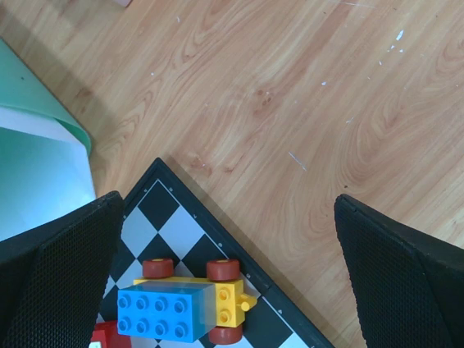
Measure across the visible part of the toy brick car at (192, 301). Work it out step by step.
Physical span ≈ 10.4 cm
Edges: (117, 300), (256, 302)
Apparent span = √((256 − 117)² + (302 − 300)²) = 139 px
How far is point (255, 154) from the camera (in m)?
0.326
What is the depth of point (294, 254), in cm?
30.2
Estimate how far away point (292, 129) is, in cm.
31.4
